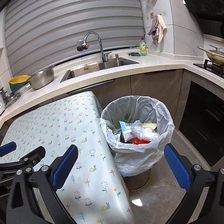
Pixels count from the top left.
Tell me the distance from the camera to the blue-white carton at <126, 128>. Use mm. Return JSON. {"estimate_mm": 392}
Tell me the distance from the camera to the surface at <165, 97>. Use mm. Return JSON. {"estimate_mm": 827}
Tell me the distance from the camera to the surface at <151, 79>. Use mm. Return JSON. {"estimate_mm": 692}
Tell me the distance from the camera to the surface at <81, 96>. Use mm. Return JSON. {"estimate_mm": 552}
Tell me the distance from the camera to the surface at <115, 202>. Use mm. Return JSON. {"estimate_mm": 155}
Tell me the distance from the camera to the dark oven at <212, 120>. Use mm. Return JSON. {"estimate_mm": 551}
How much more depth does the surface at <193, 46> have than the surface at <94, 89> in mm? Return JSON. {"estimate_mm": 96}
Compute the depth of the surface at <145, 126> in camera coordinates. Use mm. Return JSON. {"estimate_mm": 460}
